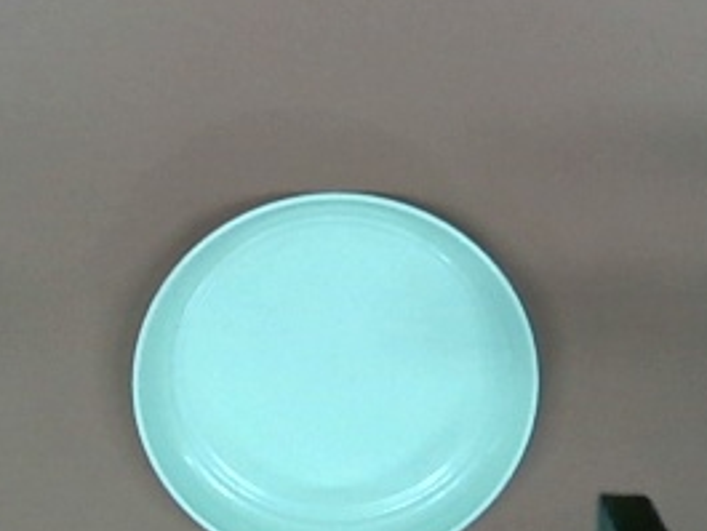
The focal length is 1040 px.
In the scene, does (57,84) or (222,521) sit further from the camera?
(222,521)

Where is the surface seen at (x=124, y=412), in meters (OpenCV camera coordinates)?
(-0.118, 0.074, 0.544)

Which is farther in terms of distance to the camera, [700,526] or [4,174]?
[700,526]

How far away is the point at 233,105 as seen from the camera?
19.47 inches

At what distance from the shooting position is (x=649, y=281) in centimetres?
52.4

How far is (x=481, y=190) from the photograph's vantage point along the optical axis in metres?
0.509

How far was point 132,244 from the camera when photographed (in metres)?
0.516

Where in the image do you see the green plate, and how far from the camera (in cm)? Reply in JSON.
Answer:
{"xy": [340, 382], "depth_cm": 53.6}

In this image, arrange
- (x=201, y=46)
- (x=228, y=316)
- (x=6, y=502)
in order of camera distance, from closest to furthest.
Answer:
(x=201, y=46)
(x=228, y=316)
(x=6, y=502)

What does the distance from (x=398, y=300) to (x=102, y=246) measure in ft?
0.490

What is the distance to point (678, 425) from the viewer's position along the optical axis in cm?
54.8

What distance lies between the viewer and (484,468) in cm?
53.5

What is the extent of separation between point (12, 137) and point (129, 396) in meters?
0.144

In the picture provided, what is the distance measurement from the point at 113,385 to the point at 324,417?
0.109 m

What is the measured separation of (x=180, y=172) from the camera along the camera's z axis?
50.5 cm

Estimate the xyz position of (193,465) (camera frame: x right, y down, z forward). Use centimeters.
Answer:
(-8.1, 10.0, 53.9)

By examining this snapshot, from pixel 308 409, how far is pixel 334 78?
0.170 metres

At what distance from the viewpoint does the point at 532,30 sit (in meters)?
0.485
